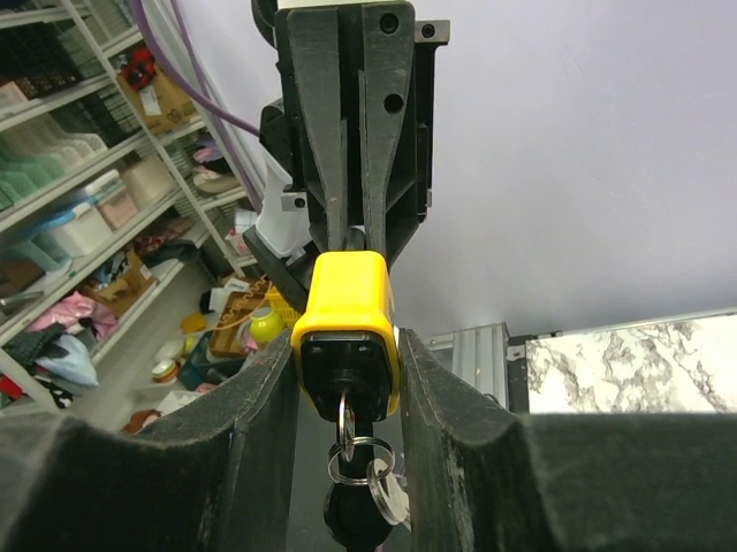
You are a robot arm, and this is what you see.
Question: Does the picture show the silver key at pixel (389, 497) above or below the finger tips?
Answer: below

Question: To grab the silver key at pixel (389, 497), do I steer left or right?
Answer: right

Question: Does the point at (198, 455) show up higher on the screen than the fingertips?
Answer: no

